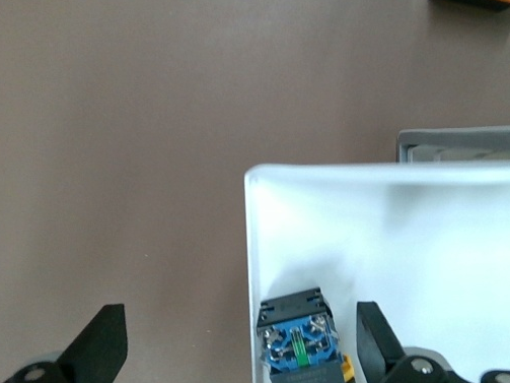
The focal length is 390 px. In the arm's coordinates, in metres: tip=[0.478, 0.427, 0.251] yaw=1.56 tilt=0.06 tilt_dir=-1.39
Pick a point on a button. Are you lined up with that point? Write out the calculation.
Button: pixel (300, 346)
Where the gripper would land: (248, 278)
Offset right in the image ≈ 0.025 m
Offset up in the image ≈ -0.021 m
Image right, in the arm's axes = (cos(yaw), sin(yaw)) = (cos(1.56), sin(1.56)) = (0.011, 1.000)
Image up, in the arm's axes = (-sin(yaw), cos(yaw)) = (-1.000, 0.011)
Move = offset right × image right + offset up × image up = 0.025 × (0.011, 1.000) + (-0.021) × (-1.000, 0.011) = (0.021, 0.025) m
Goal = tip + move = (0.478, 0.427) + (0.021, 0.025) = (0.499, 0.452) m
Length of the move = √(0.021² + 0.025²) = 0.033 m
Lined up (within 0.02 m)? 0.033 ≥ 0.02, so no
